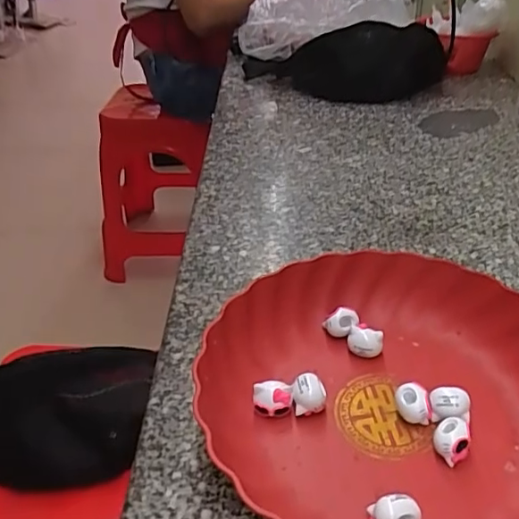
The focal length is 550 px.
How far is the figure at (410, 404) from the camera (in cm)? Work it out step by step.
Edges: (412, 382), (412, 424)
Actual size ≈ 2.8 cm
Size in the image = 424 − 382 = 42 px
Distance = focal length × actual size / size in the image = 550 × 2.8 / 42 = 36.7 cm
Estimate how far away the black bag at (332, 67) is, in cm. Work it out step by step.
Edges: (242, 63), (446, 61)
Actual size ≈ 32.2 cm
Size in the image = √((446 − 242)² + (63 − 61)²) = 204 px
Distance = focal length × actual size / size in the image = 550 × 32.2 / 204 = 86.8 cm
